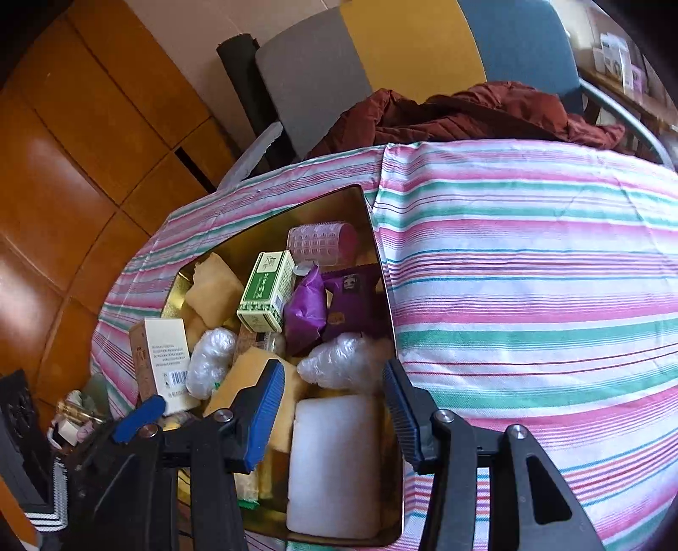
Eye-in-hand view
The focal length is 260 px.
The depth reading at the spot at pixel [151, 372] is 0.197 meters.
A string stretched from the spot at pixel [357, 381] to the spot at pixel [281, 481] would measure 0.108 meters.
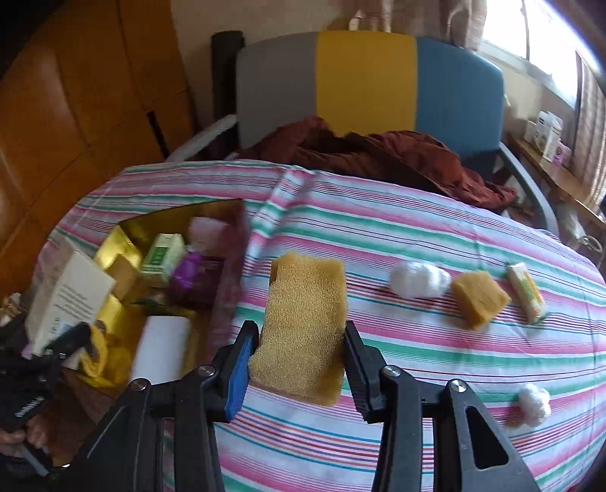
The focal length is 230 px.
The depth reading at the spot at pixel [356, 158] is 0.463 meters.
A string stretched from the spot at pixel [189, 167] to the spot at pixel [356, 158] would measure 0.415 meters.
